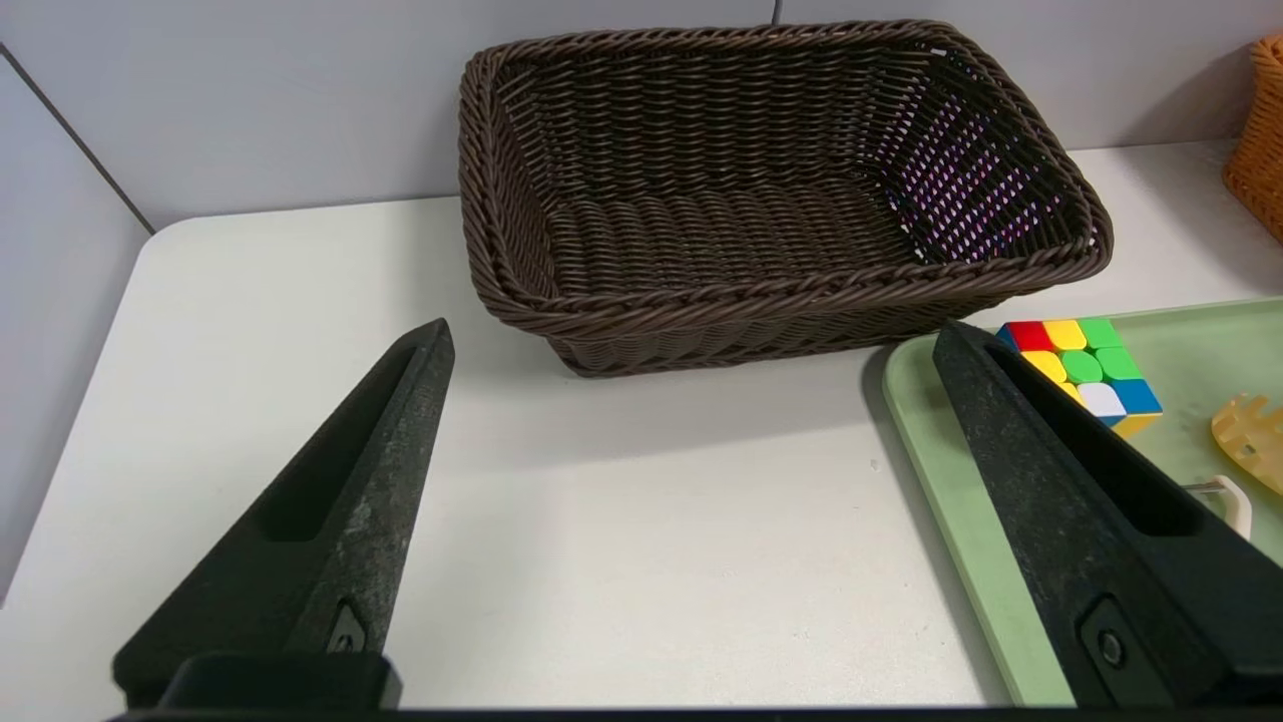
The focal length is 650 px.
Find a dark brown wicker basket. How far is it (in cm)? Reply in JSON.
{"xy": [761, 190], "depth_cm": 43.7}
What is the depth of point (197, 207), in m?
0.420
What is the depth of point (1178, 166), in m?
0.483
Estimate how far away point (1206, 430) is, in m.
0.347
